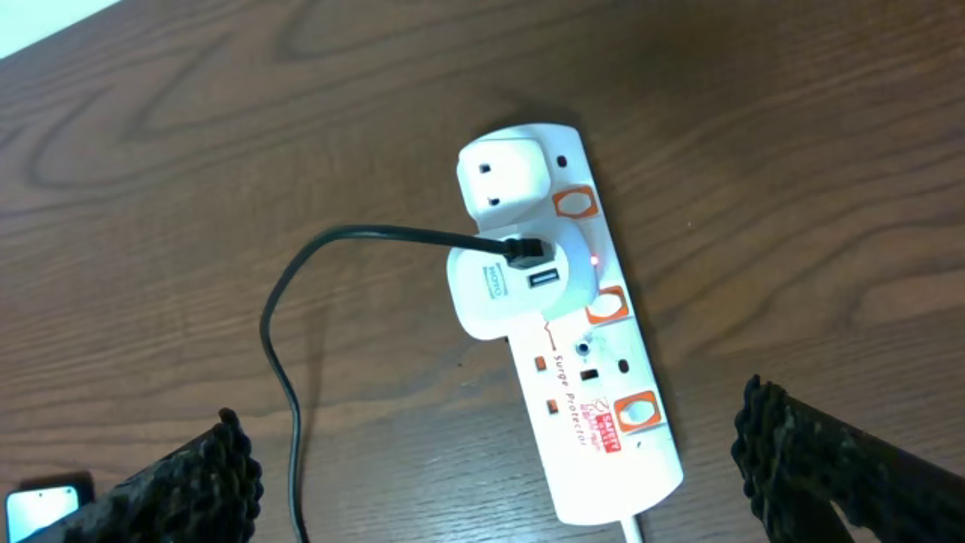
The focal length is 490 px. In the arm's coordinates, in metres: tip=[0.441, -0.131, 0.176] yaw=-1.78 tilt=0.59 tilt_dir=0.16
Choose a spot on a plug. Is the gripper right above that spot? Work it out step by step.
Plug: pixel (504, 293)
Going straight down, the gripper lands at: (553, 375)
Offset right in the image ~ -0.020 m
Offset up in the image ~ 0.040 m
Image right, in the arm's axes = (cos(yaw), sin(yaw)) = (cos(-1.78), sin(-1.78)) = (-0.208, -0.978)
Image up, in the arm's axes = (-sin(yaw), cos(yaw)) = (0.978, -0.208)
Move = offset right * image right + offset up * image up = -0.020 * (-0.208, -0.978) + 0.040 * (0.978, -0.208) = (0.043, 0.011) m
Target = tip + move = (0.441, -0.131) + (0.043, 0.011) = (0.484, -0.120) m
Length of the move = sqrt(0.043**2 + 0.011**2) = 0.044 m
Lined up (within 0.02 m)? 0.044 >= 0.02, so no
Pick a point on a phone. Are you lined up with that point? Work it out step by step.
Phone: pixel (38, 506)
Going straight down, the gripper lands at: (553, 375)
Offset right in the image ~ -0.376 m
Offset up in the image ~ -0.107 m
Image right, in the arm's axes = (cos(yaw), sin(yaw)) = (cos(-1.78), sin(-1.78)) = (-0.208, -0.978)
Image up, in the arm's axes = (-sin(yaw), cos(yaw)) = (0.978, -0.208)
Move = offset right * image right + offset up * image up = -0.376 * (-0.208, -0.978) + (-0.107) * (0.978, -0.208) = (-0.026, 0.390) m
Target = tip + move = (0.441, -0.131) + (-0.026, 0.390) = (0.415, 0.259) m
Length of the move = sqrt((-0.026)**2 + 0.390**2) = 0.391 m
Lined up (within 0.02 m)? 0.391 >= 0.02, so no
